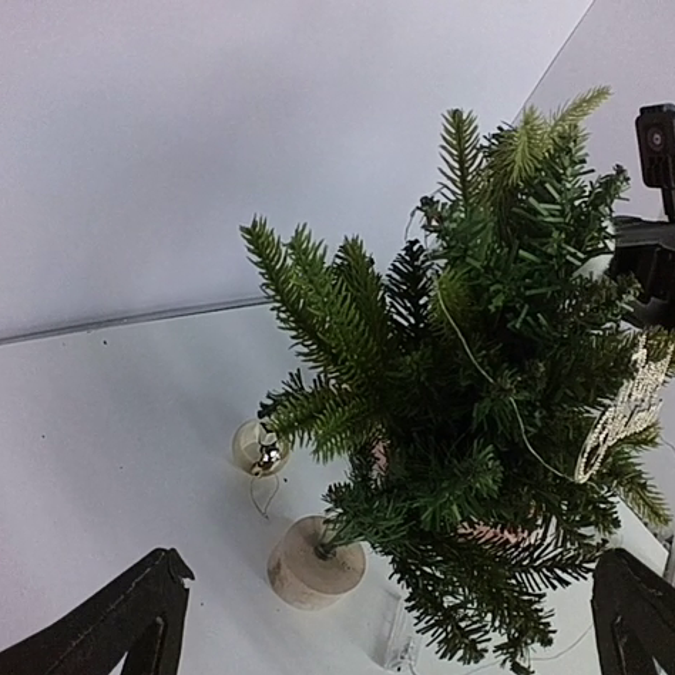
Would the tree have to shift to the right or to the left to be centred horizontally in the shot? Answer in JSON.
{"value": "left"}

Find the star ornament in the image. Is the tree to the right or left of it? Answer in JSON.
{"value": "left"}

